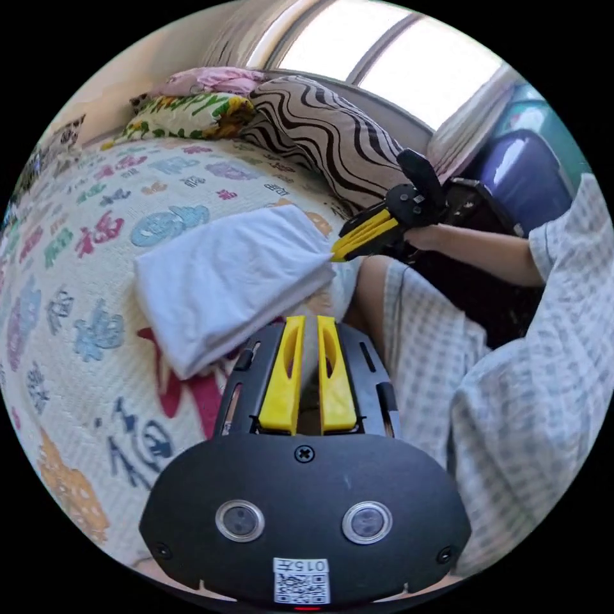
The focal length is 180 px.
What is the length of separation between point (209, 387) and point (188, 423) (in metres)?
0.055

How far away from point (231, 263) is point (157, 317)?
14.4 centimetres

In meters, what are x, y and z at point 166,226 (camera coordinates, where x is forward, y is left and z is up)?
(0.264, 0.282, 0.174)

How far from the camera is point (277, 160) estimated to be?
27.34 inches

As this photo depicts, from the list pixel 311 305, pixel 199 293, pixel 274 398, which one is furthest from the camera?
pixel 311 305

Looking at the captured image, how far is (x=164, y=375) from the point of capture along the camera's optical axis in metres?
0.178

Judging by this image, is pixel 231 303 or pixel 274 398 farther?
pixel 231 303

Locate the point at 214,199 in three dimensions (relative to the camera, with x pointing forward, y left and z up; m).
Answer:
(0.353, 0.231, 0.282)

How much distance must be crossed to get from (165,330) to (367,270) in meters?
0.436

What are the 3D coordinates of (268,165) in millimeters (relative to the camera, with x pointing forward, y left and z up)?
(603, 172, 637)

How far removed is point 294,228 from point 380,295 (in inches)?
9.43

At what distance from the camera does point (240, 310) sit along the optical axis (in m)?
0.248

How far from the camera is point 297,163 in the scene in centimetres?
75.3

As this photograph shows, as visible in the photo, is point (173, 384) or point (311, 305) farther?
point (311, 305)

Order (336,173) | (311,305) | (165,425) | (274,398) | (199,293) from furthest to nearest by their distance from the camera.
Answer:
(336,173)
(311,305)
(199,293)
(165,425)
(274,398)

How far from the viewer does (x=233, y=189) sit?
40.2cm

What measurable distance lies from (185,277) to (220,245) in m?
0.082

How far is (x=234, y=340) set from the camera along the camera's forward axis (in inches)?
9.04

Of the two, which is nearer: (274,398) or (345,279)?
(274,398)

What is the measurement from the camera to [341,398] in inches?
2.73

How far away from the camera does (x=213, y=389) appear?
0.659 feet

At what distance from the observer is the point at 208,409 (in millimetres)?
185

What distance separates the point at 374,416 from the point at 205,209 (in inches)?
18.23
